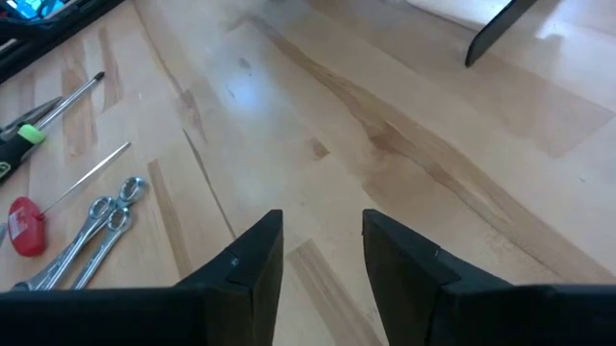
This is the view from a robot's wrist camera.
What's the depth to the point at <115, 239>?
About 23.9 cm
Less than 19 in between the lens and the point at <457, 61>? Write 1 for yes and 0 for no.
1
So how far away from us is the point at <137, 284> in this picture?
About 21.5 cm
